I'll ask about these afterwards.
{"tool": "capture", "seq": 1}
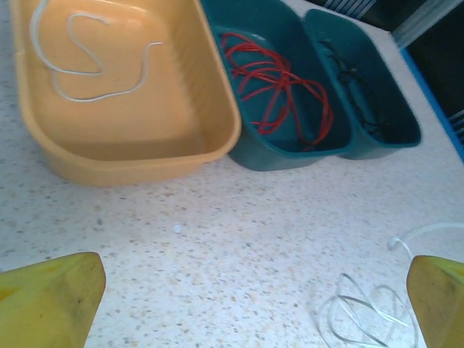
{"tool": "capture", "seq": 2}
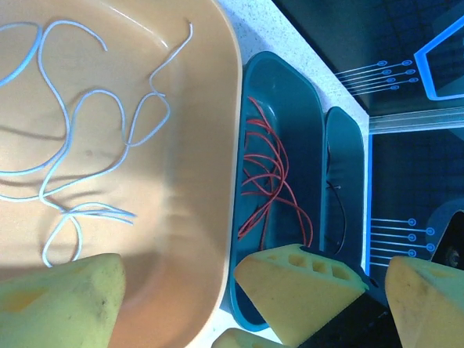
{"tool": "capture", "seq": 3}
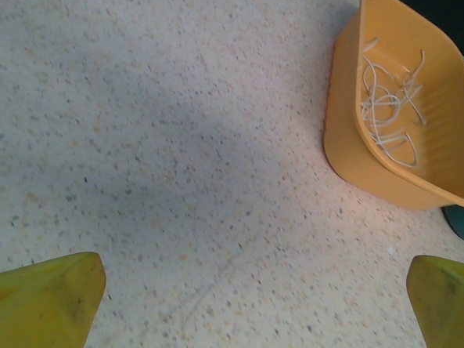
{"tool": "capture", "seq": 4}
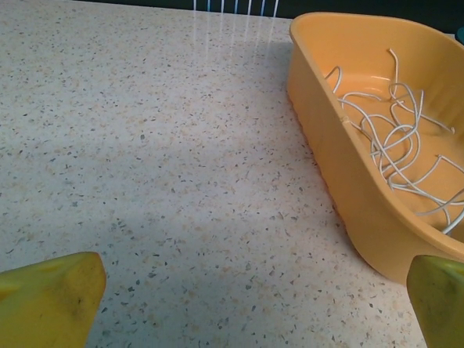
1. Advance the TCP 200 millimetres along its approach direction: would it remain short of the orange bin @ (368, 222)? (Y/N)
N
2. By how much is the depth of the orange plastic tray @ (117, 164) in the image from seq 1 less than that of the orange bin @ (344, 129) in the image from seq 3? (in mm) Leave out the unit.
62
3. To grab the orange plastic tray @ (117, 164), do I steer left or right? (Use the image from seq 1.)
left
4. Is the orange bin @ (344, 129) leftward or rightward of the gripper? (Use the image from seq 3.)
right
